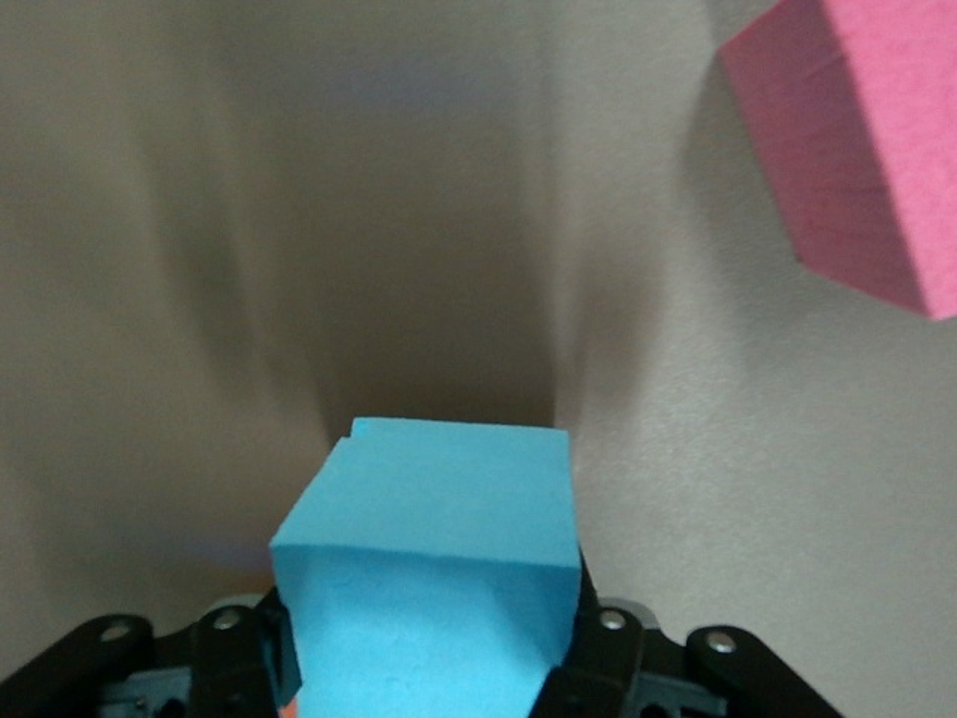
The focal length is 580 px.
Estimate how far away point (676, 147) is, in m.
0.147
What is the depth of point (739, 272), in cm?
15.4
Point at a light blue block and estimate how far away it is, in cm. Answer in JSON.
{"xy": [426, 564], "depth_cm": 11.2}
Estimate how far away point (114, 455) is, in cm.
20.3
